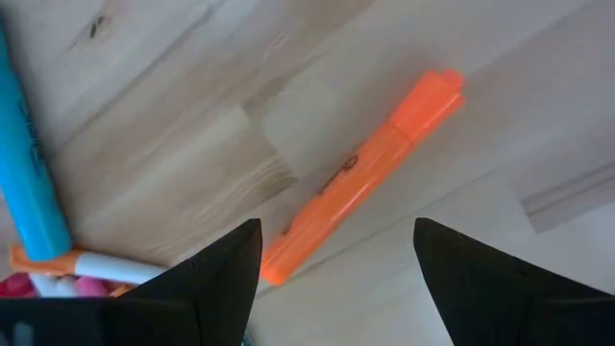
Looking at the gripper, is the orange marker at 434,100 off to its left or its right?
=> right
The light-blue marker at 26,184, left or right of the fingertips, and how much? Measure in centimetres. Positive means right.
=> -14.2
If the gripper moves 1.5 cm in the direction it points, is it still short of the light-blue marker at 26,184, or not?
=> yes
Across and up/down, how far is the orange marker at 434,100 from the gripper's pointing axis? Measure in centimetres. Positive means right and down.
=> [3.5, -4.1]
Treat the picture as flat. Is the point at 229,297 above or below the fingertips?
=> below
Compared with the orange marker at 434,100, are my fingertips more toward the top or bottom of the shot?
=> bottom
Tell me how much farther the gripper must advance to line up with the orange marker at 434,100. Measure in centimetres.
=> 2.0
